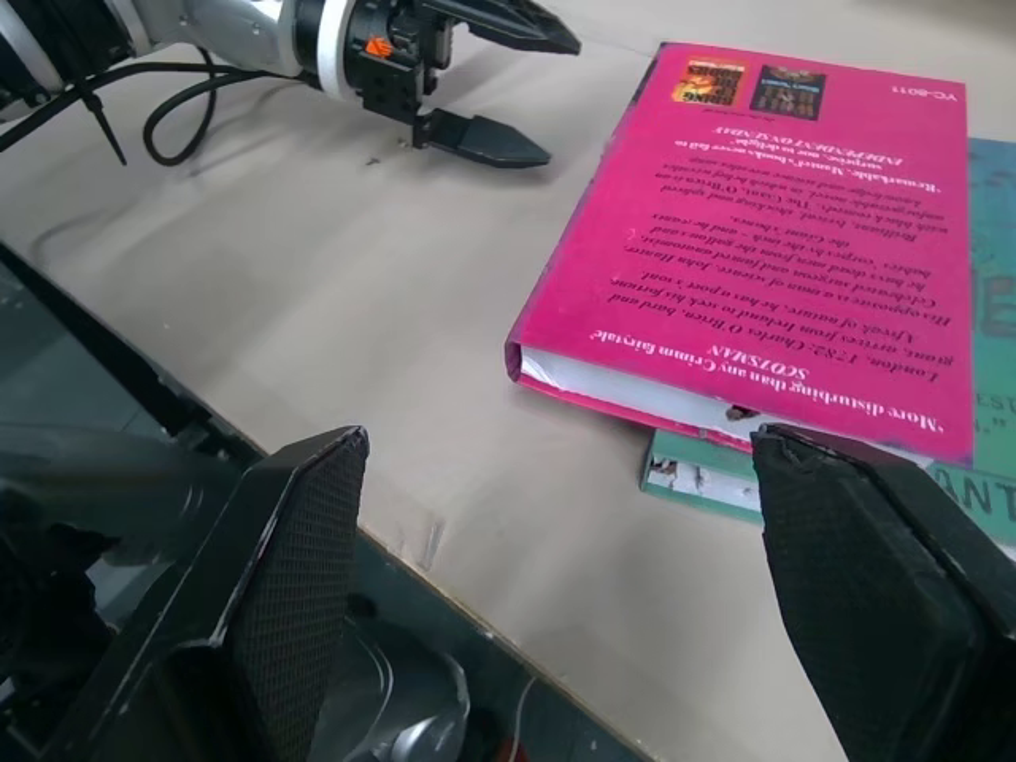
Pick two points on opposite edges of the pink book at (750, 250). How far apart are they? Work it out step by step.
Physical size ~ 15.7 cm
Endpoints: (569, 226), (969, 279)
Size in the image = sqrt((969 - 569)**2 + (279 - 226)**2) = 403 px
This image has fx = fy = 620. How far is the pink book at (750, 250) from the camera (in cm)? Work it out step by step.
Distance from the camera = focal length * physical size / size in the image = 620 * 15.7 / 403 = 24.2 cm
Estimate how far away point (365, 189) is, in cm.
37.3
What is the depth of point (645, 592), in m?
0.237
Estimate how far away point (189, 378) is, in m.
0.304
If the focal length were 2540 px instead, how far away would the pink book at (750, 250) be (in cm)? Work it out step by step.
Distance from the camera = focal length * physical size / size in the image = 2540 * 15.7 / 403 = 99.0 cm
